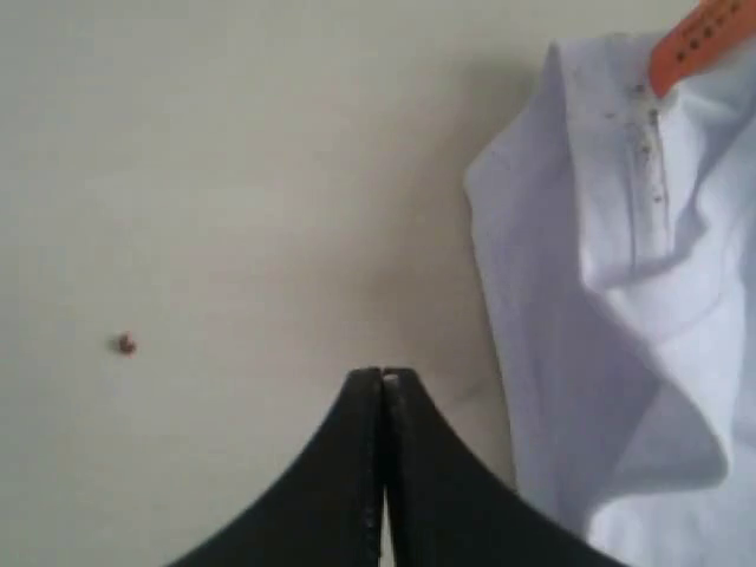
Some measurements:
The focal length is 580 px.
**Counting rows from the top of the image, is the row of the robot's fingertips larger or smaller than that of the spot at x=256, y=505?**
Smaller

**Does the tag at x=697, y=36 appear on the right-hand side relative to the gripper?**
Yes

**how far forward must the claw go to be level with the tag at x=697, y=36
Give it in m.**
0.13 m

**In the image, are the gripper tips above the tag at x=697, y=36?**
No

